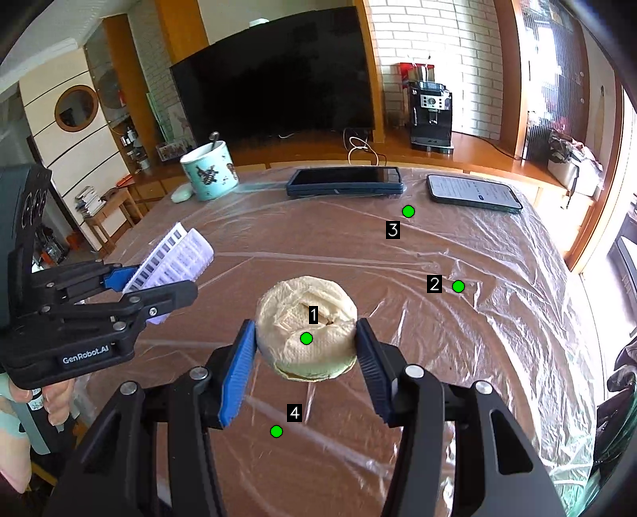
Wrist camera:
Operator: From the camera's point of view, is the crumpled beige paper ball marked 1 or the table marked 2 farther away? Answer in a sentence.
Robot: Of the table marked 2 and the crumpled beige paper ball marked 1, the more remote from the camera is the table.
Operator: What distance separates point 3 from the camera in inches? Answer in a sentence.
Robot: In camera coordinates, point 3 has a depth of 10.6 inches.
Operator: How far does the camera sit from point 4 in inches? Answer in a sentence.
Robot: Point 4 lies at roughly 5.5 inches from the camera.
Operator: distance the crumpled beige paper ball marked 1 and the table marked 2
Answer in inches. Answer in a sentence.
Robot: The crumpled beige paper ball marked 1 and the table marked 2 are 6.2 inches apart.
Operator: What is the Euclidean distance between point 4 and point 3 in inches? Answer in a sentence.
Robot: Measured in 3D, the distance from point 4 to point 3 is 10.4 inches.
